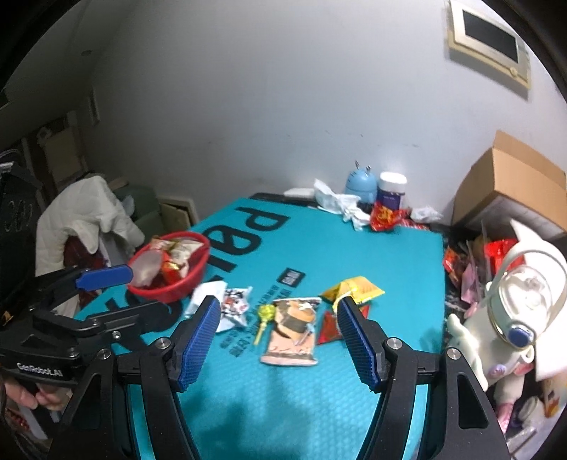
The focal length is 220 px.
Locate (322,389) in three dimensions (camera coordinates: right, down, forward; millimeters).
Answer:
(49, 169, 204)

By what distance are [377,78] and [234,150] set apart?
0.521 meters

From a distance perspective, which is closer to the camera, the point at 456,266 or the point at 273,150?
the point at 456,266

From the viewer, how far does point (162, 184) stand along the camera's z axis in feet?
3.603

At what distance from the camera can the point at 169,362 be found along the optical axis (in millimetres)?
66

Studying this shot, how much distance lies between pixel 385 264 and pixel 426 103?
0.385m

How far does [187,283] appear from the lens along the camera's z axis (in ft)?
1.043

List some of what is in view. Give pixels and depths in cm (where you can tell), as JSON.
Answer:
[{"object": "red basket", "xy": [170, 283]}, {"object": "teal mat", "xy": [354, 255], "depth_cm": 39.0}]

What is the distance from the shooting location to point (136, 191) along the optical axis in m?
1.114

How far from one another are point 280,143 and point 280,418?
0.646 metres

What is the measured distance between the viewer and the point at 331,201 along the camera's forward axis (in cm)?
51.5

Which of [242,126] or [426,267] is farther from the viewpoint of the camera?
[242,126]

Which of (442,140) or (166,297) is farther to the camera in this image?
(442,140)

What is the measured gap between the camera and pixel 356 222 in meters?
0.451

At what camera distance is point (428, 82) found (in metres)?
0.302

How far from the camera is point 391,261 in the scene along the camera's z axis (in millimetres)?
358

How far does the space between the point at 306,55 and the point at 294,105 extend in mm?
154

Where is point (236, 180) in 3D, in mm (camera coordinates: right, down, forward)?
(-161, -229, 779)
